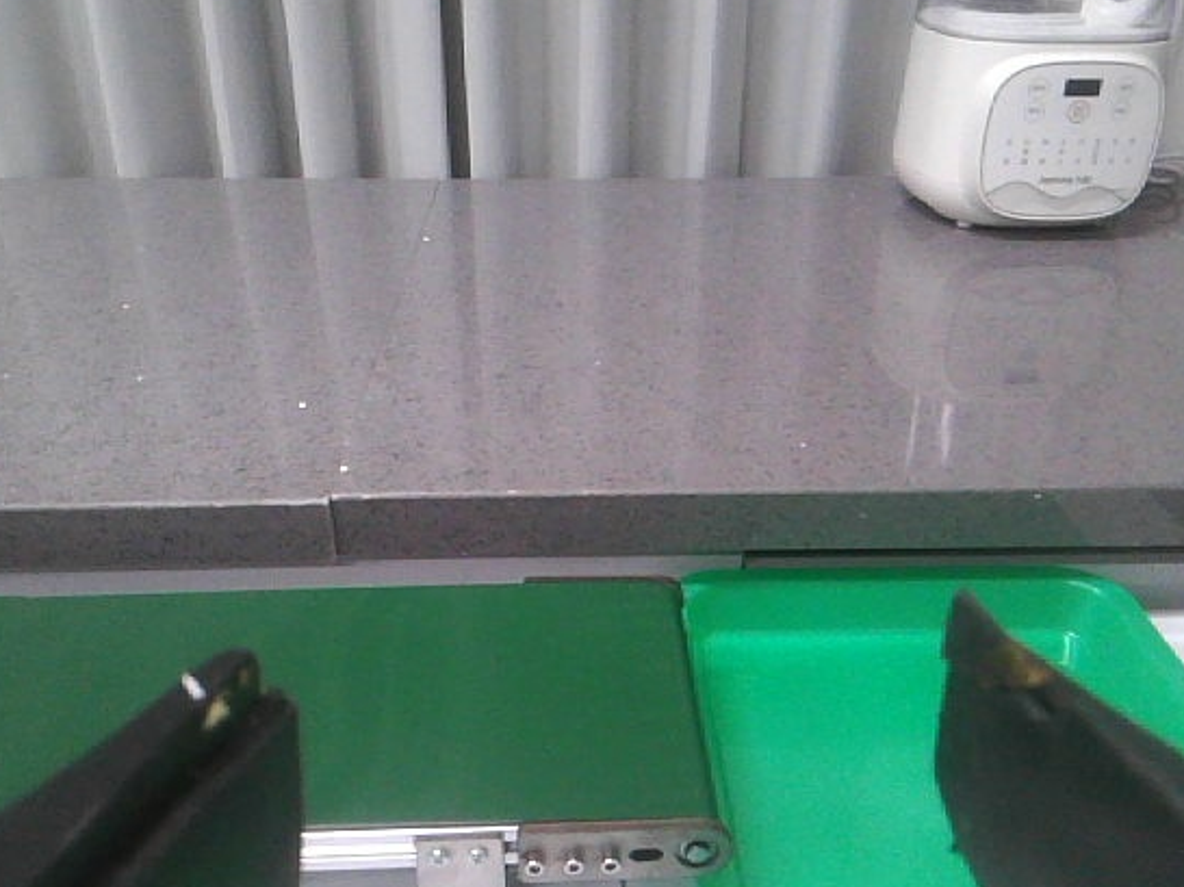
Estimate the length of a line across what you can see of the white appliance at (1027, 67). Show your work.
Real size ~ 21.2 cm
Edge pixels: (912, 46), (1164, 93)
Size in the image = sqrt((1164 - 912)**2 + (93 - 46)**2) = 256 px
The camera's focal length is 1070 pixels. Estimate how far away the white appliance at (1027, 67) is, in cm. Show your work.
Distance from the camera = focal length * real size / size in the image = 1070 * 21.2 / 256 = 88.6 cm
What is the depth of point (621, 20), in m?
1.081
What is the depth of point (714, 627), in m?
0.614
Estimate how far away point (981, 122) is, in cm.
91.4
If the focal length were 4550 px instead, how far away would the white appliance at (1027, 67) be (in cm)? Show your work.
Distance from the camera = focal length * real size / size in the image = 4550 * 21.2 / 256 = 376.8 cm
